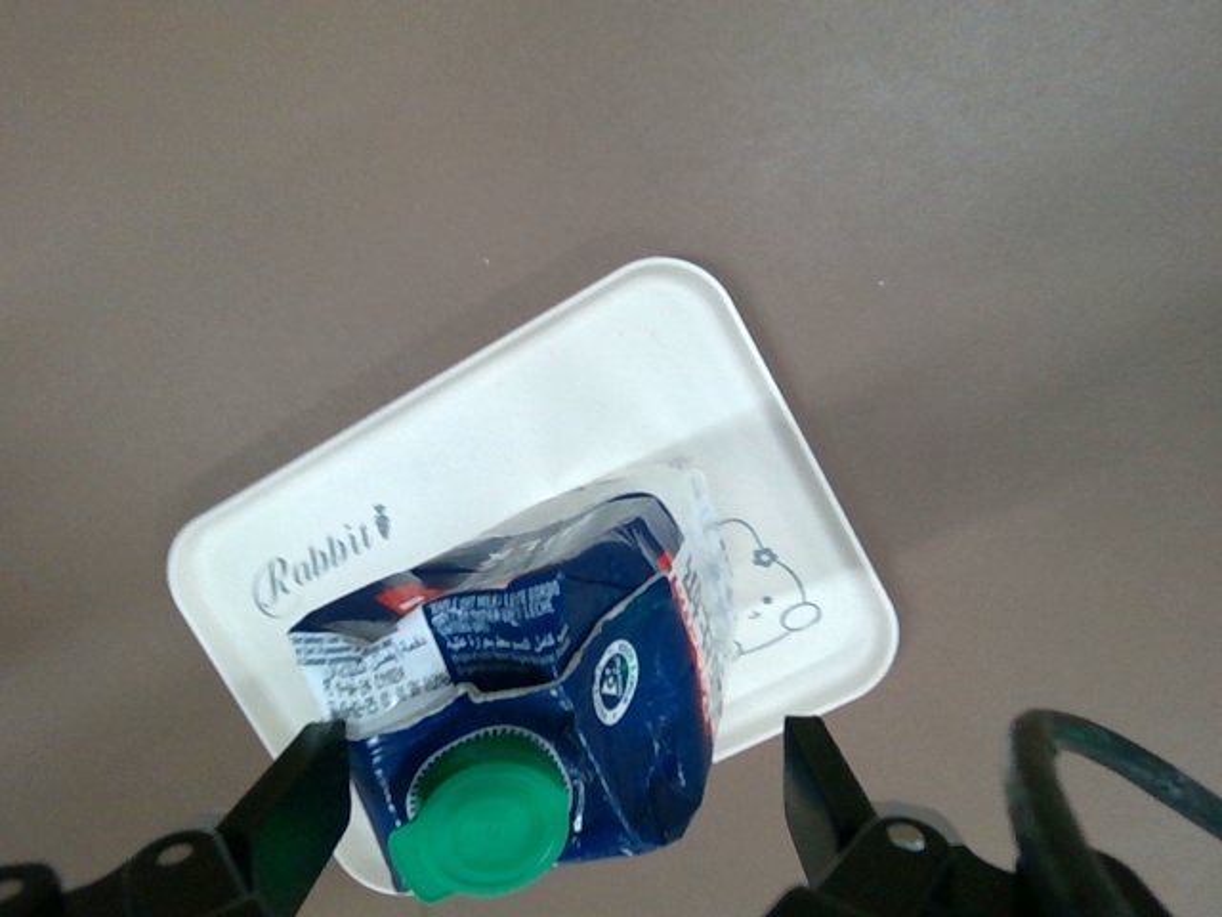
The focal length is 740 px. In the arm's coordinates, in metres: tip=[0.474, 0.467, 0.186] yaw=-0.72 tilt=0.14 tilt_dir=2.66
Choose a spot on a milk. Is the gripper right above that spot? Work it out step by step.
Milk: pixel (554, 650)
Spot straight below the gripper: (567, 730)
Offset right in the picture ~ 0.001 m
Offset up in the picture ~ 0.026 m
Picture right, in the arm's axes = (cos(yaw), sin(yaw)) = (cos(-0.72), sin(-0.72)) = (0.752, -0.659)
Picture up, in the arm's axes = (-sin(yaw), cos(yaw)) = (0.659, 0.752)
Move = offset right * picture right + offset up * picture up = 0.001 * (0.752, -0.659) + 0.026 * (0.659, 0.752) = (0.018, 0.019) m
New position = tip + move = (0.474, 0.467) + (0.018, 0.019) = (0.492, 0.486) m
Distance to move = sqrt(0.018**2 + 0.019**2) = 0.026 m
Lined up (within 0.02 m)? 0.026 >= 0.02, so no
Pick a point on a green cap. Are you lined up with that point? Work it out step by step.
Green cap: pixel (480, 816)
Spot straight below the gripper: (567, 730)
Offset right in the picture ~ -0.009 m
Offset up in the picture ~ 0.003 m
Picture right, in the arm's axes = (cos(yaw), sin(yaw)) = (cos(-0.72), sin(-0.72)) = (0.752, -0.659)
Picture up, in the arm's axes = (-sin(yaw), cos(yaw)) = (0.659, 0.752)
Move = offset right * picture right + offset up * picture up = -0.009 * (0.752, -0.659) + 0.003 * (0.659, 0.752) = (-0.005, 0.008) m
New position = tip + move = (0.474, 0.467) + (-0.005, 0.008) = (0.469, 0.475) m
Distance to move = sqrt((-0.005)**2 + 0.008**2) = 0.009 m
Lined up (within 0.02 m)? 0.009 < 0.02, so yes
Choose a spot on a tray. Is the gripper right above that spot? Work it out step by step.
Tray: pixel (573, 419)
Spot straight below the gripper: (567, 730)
Offset right in the picture ~ -0.031 m
Offset up in the picture ~ 0.053 m
Picture right, in the arm's axes = (cos(yaw), sin(yaw)) = (cos(-0.72), sin(-0.72)) = (0.752, -0.659)
Picture up, in the arm's axes = (-sin(yaw), cos(yaw)) = (0.659, 0.752)
Move = offset right * picture right + offset up * picture up = -0.031 * (0.752, -0.659) + 0.053 * (0.659, 0.752) = (0.012, 0.060) m
New position = tip + move = (0.474, 0.467) + (0.012, 0.060) = (0.486, 0.527) m
Distance to move = sqrt(0.012**2 + 0.060**2) = 0.061 m
Lined up (within 0.02 m)? 0.061 >= 0.02, so no
